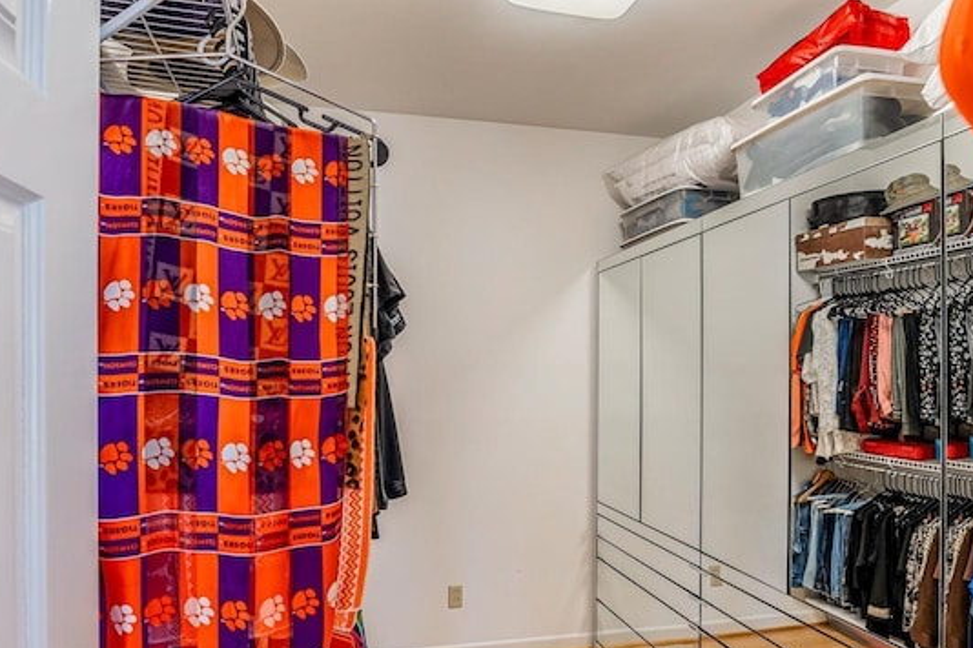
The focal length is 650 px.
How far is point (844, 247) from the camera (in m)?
1.758
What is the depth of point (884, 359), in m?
1.681
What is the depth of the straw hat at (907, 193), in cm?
151.8
